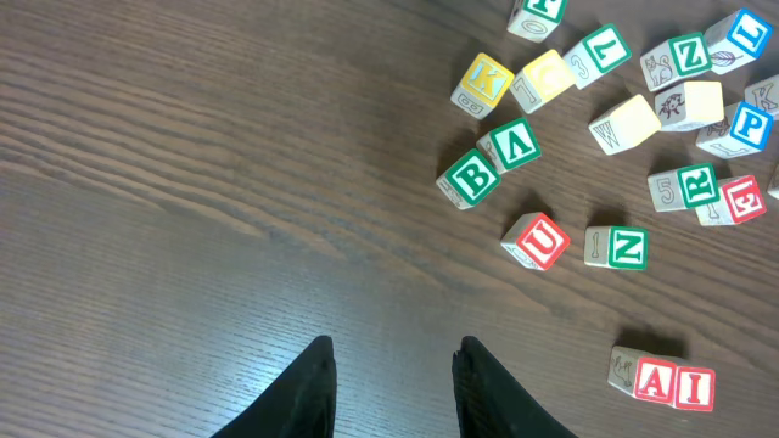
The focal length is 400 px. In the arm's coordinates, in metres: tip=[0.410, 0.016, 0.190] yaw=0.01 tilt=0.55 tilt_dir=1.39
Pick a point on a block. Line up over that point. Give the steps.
Block: pixel (485, 83)
Going straight down, the gripper lands at: (359, 287)
Gap right in the picture ≈ 0.083 m
Gap up in the picture ≈ 0.144 m
Picture right, in the arm's axes = (cos(yaw), sin(yaw)) = (cos(0.01), sin(0.01)) = (1.000, 0.010)
Picture up, in the arm's axes = (-sin(yaw), cos(yaw)) = (-0.010, 1.000)
Move = gap right * picture right + gap up * picture up = 0.083 * (1.000, 0.010) + 0.144 * (-0.010, 1.000) = (0.082, 0.145) m
Target = tip + move = (0.410, 0.016) + (0.082, 0.145) = (0.492, 0.161) m
Distance to move = sqrt(0.082^2 + 0.145^2) = 0.167 m
Already lined up (within 0.02 m)? 0.167 >= 0.02, so no
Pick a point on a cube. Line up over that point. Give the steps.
Cube: pixel (677, 60)
Going straight down, the gripper lands at: (359, 287)
Gap right in the picture ≈ 0.233 m
Gap up in the picture ≈ 0.171 m
Picture right, in the arm's axes = (cos(yaw), sin(yaw)) = (cos(0.01), sin(0.01)) = (1.000, 0.010)
Picture up, in the arm's axes = (-sin(yaw), cos(yaw)) = (-0.010, 1.000)
Move = gap right * picture right + gap up * picture up = 0.233 * (1.000, 0.010) + 0.171 * (-0.010, 1.000) = (0.231, 0.173) m
Target = tip + move = (0.410, 0.016) + (0.231, 0.173) = (0.641, 0.189) m
Distance to move = sqrt(0.231^2 + 0.173^2) = 0.289 m
Already lined up (within 0.02 m)? 0.289 >= 0.02, so no
